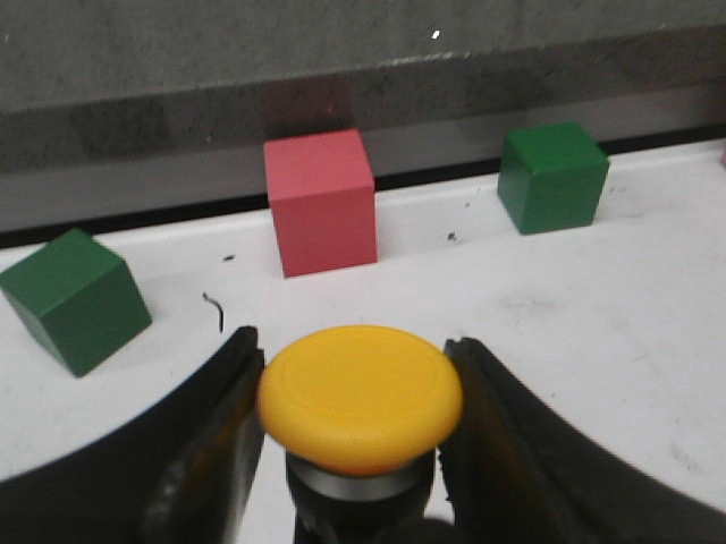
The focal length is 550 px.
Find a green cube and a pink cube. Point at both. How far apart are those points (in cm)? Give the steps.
Green cube: at (74, 295), depth ≈ 27.7 cm
Pink cube: at (321, 187), depth ≈ 31.1 cm
Difference in the image plane ≈ 13.2 cm
Depth difference = 31.1 − 27.7 = 3.4 cm
Total distance = √(difference in the image plane² + depth difference²) = √(13.2² + 3.4²) = 13.6 cm
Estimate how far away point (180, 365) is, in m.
0.300
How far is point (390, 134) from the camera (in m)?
0.377
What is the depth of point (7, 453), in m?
0.267
